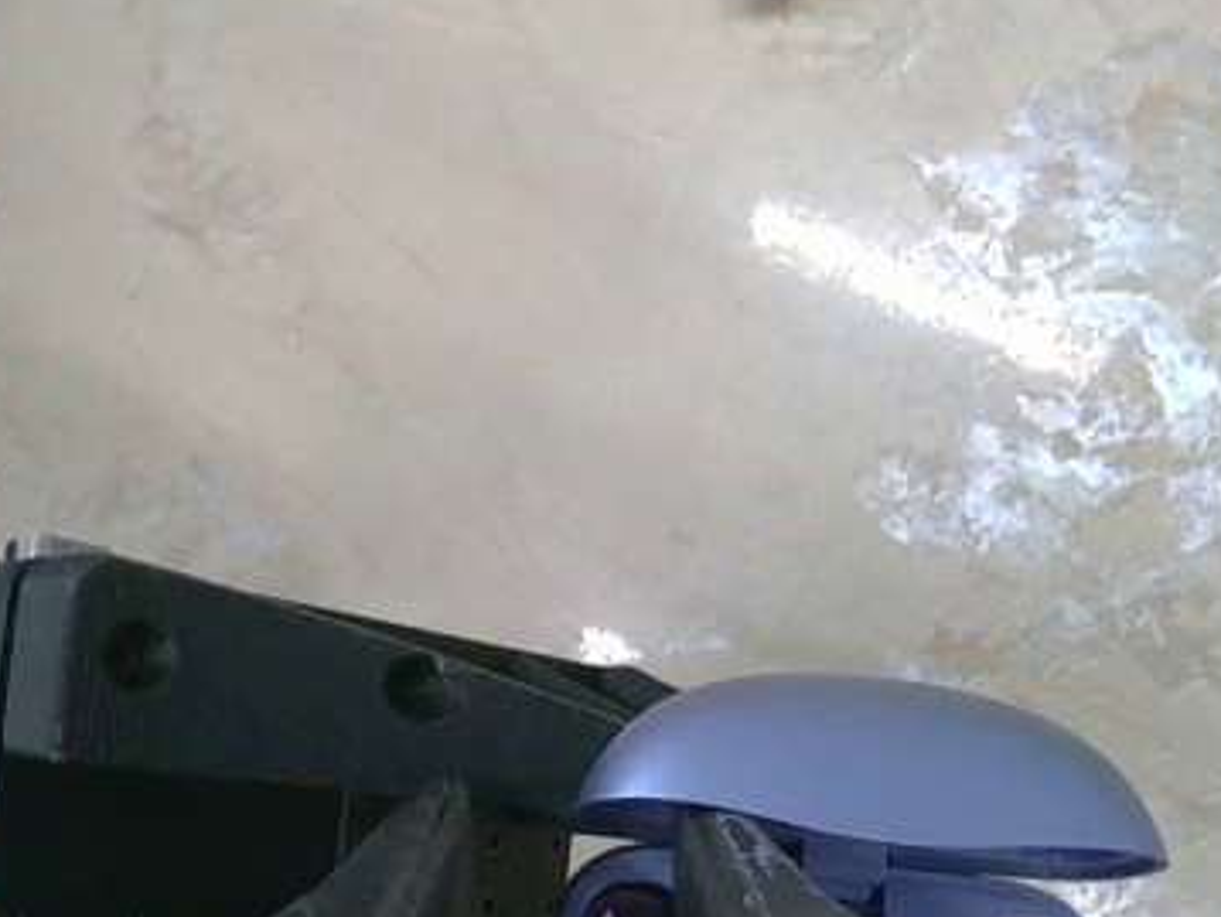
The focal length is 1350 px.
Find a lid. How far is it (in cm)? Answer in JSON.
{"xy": [949, 778], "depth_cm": 13.6}
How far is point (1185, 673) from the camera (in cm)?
33.4
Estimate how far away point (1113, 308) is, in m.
0.34
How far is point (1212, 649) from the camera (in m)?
0.33
